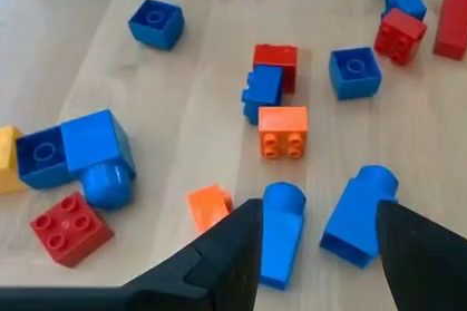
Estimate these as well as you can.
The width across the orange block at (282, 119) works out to 30 mm.
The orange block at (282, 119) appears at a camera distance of 235 mm.
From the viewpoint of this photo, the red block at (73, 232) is 209 mm away.
